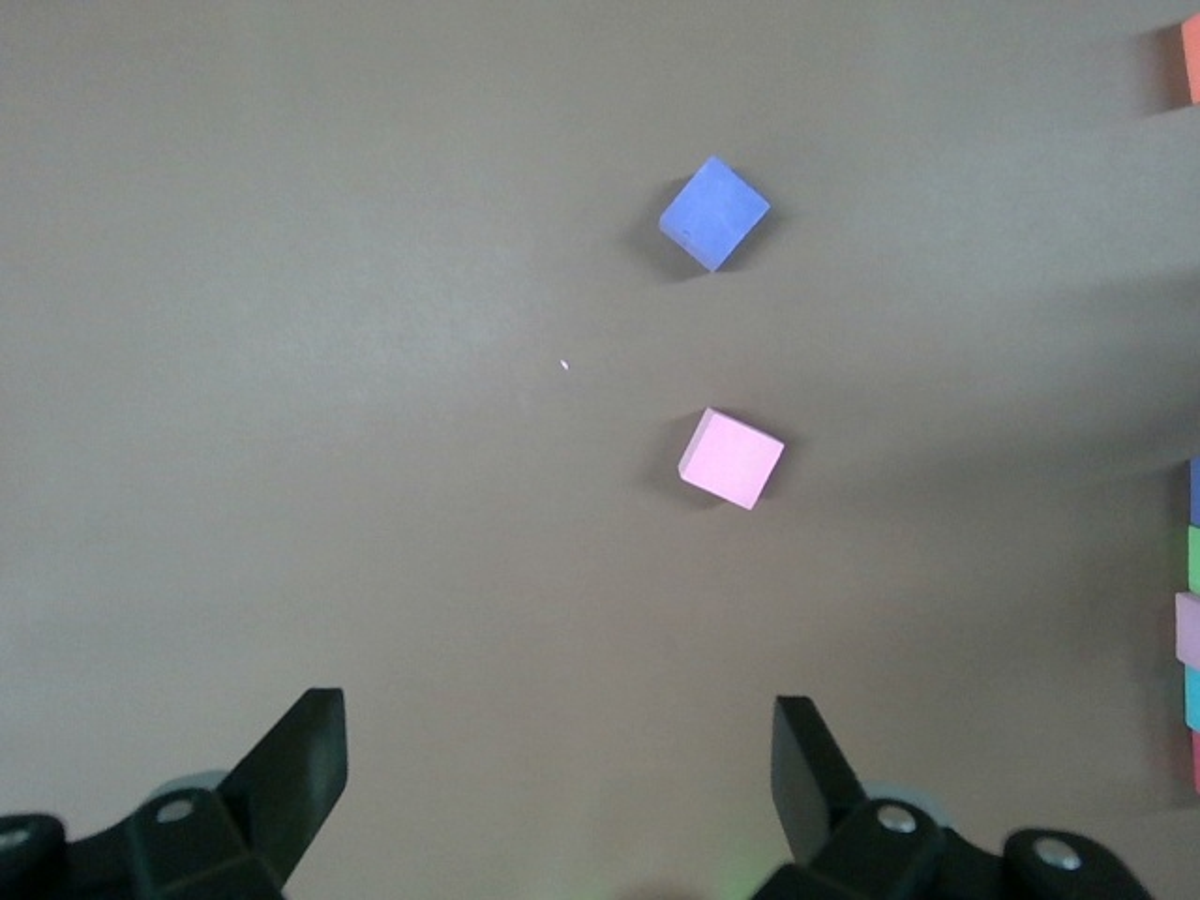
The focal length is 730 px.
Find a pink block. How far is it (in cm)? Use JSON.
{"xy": [732, 458], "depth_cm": 58.1}
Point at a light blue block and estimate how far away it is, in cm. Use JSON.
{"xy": [719, 207], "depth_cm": 55.0}
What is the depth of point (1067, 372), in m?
0.616
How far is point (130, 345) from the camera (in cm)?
65.1
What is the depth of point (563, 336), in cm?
63.2
